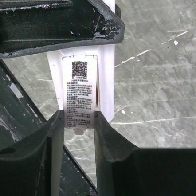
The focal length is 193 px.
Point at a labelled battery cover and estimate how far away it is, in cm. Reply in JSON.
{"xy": [80, 94], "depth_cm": 13.9}
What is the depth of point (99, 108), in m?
0.148
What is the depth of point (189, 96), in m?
0.331
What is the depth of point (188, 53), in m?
0.299
